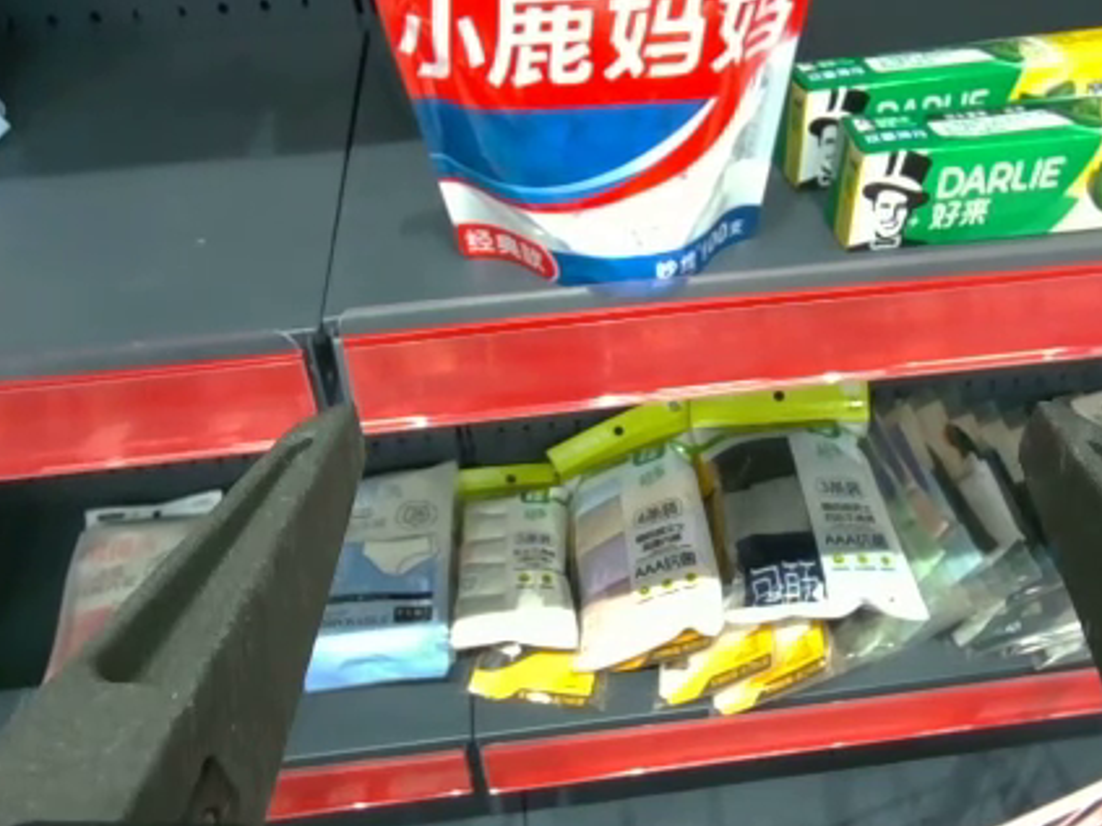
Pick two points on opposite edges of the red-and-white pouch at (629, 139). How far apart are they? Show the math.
Real span ≈ 12.4 cm
Edges: (423, 139), (772, 139)
Span in the image = 772 − 423 = 349 px
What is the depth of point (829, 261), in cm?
34.2
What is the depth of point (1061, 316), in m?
0.361
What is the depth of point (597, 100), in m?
0.277
